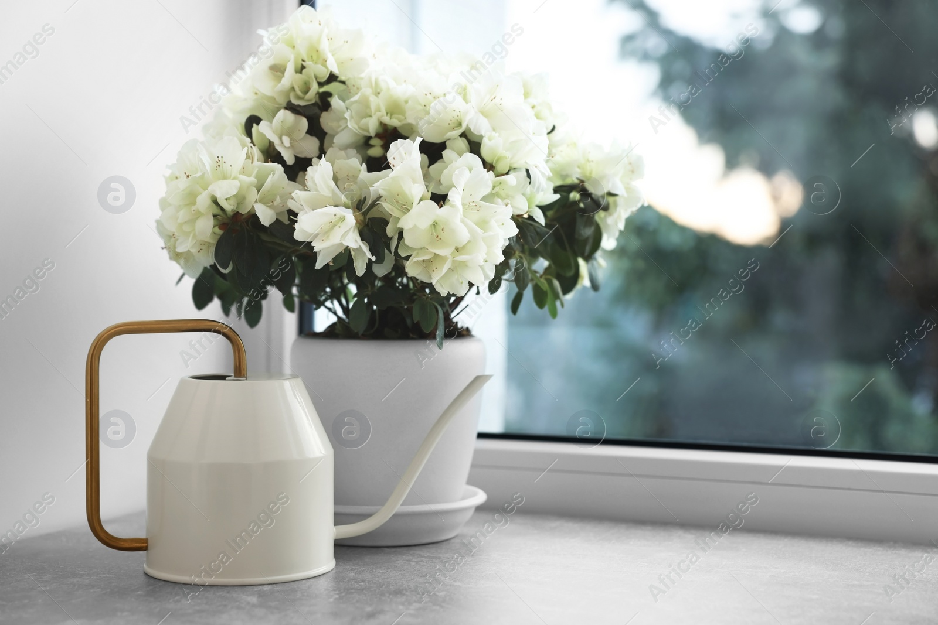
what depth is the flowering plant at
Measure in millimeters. 884 mm.
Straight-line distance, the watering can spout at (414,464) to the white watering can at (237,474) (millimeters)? 143 mm.
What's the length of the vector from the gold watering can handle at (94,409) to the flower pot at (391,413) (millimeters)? 221 mm.
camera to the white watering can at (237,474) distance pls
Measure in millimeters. 854 mm.
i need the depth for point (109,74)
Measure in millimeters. 1049 mm.
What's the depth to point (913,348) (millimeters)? 1122 mm.
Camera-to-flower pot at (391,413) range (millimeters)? 966 mm.
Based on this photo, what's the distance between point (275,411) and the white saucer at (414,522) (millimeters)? 163 mm.
